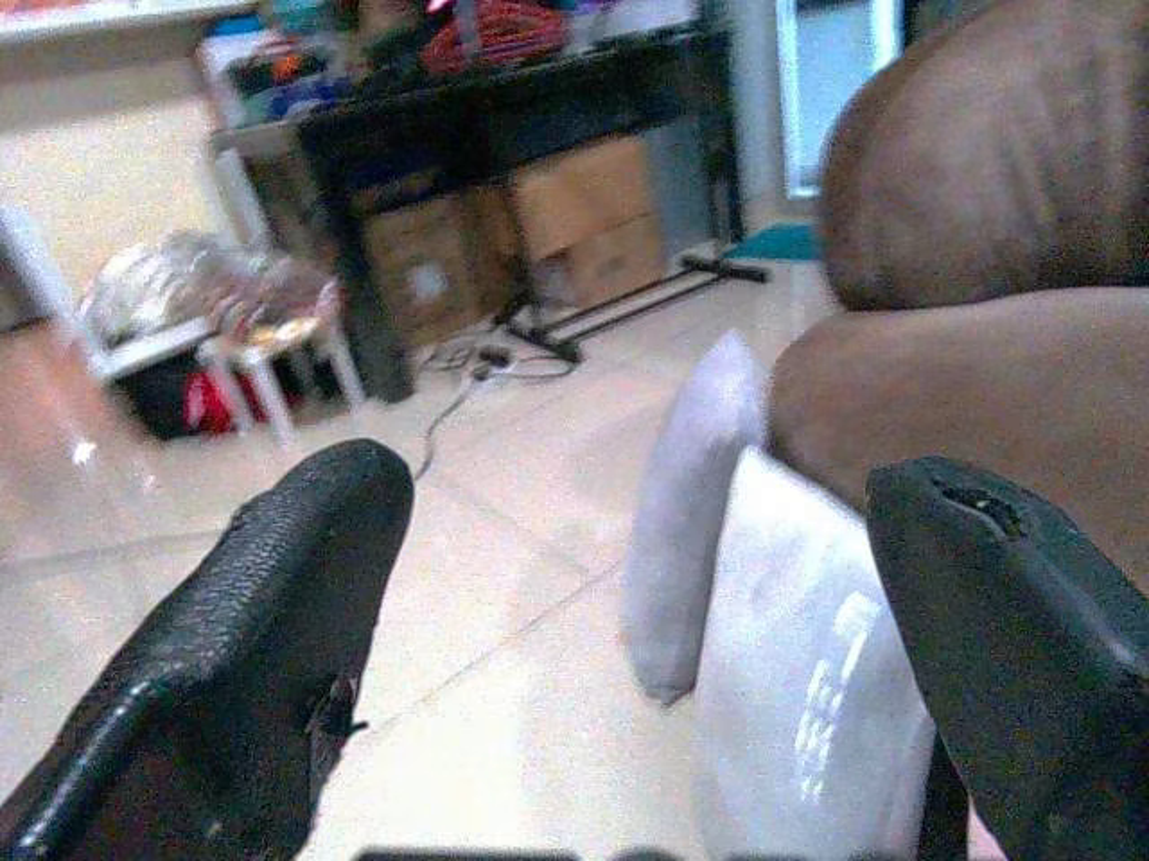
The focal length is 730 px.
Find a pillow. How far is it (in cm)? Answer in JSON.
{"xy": [715, 420], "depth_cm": 72.1}
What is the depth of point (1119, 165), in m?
0.764
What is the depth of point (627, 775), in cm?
81.8
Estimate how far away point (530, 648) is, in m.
1.019
